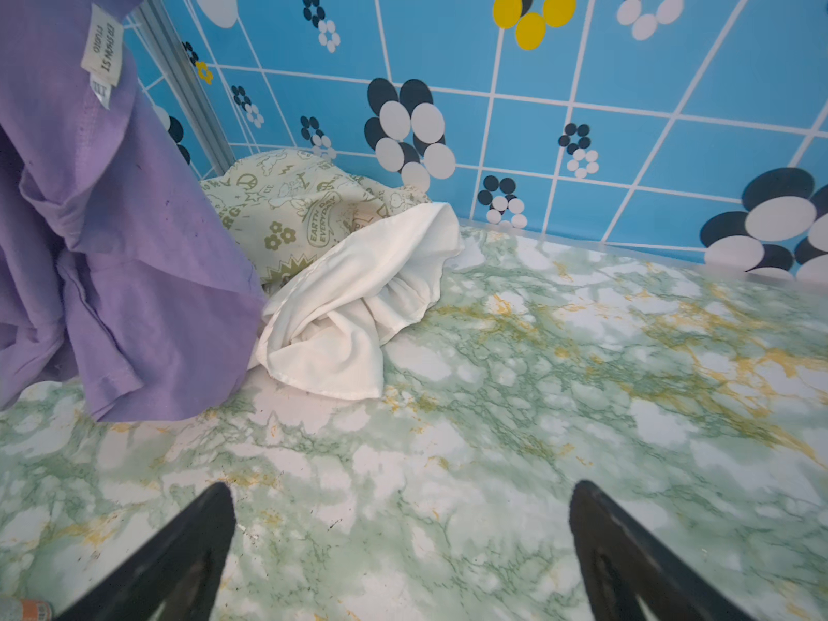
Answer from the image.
[request] Project the fingertip-to-white cloth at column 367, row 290 vector onto the approach axis: how long is it? Report lengths in centimeters. Tell me briefly.
[reply] Roughly 29.7 centimetres ahead of the tips.
[request] What's the horizontal offset of the white cloth from the tool tip in this view? Report lengths in centimeters. Tell me briefly.
[reply] Should be 2.9 centimetres left.
